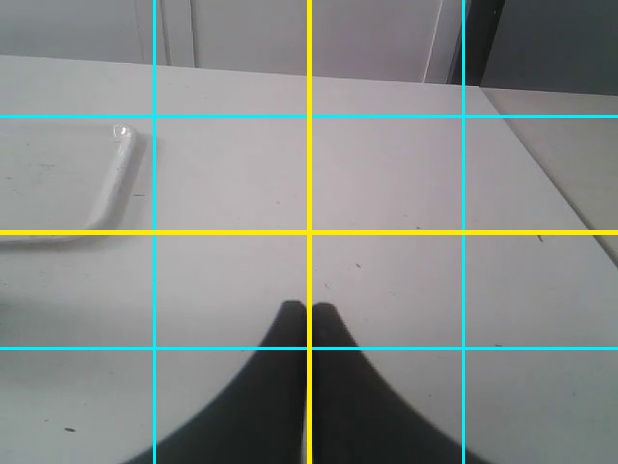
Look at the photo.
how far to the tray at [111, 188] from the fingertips 35.6 cm
